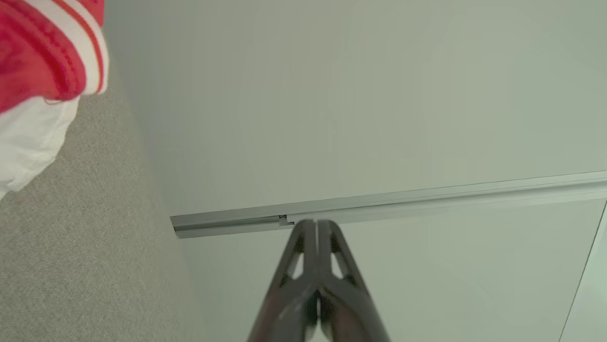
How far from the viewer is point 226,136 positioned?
0.695 metres

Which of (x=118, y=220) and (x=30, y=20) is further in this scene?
(x=118, y=220)

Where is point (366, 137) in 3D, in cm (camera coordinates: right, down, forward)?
(12.2, -6.4, 70.7)

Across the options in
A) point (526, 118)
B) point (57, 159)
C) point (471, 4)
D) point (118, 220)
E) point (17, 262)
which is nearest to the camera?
point (17, 262)

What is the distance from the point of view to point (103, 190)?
29.2cm

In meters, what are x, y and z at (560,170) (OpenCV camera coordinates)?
(0.553, -0.003, 0.750)

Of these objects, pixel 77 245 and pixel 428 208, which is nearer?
pixel 77 245

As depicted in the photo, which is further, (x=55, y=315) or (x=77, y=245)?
(x=77, y=245)

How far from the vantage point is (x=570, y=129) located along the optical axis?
71.1cm

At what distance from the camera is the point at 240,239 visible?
0.805m

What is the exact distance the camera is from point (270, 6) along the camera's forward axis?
0.607 metres

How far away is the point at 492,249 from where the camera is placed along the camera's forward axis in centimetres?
84.1

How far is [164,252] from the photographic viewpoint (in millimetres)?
402

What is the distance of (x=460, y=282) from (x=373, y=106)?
52.0 centimetres

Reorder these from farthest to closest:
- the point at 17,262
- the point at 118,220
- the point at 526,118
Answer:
the point at 526,118 > the point at 118,220 > the point at 17,262

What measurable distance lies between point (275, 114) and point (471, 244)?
1.797ft

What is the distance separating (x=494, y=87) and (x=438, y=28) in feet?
0.520

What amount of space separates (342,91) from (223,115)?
218mm

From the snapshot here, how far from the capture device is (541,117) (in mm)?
699

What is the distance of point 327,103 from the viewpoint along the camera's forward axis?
0.677 m

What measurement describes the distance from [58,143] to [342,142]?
0.554m

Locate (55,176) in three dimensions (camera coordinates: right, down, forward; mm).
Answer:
(-156, 3, 236)

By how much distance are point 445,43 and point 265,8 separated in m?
0.310
